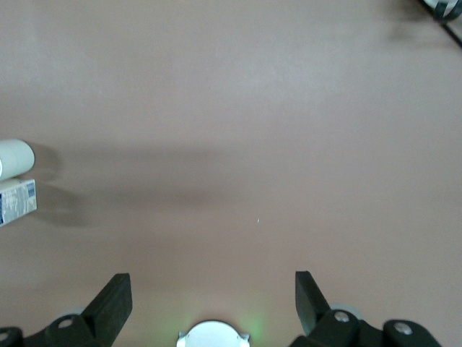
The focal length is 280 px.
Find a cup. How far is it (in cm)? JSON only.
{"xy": [12, 159], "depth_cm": 54.8}
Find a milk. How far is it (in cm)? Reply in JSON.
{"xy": [17, 201], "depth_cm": 57.6}
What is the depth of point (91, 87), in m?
0.577
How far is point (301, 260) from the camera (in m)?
0.661
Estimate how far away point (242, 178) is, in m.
0.618
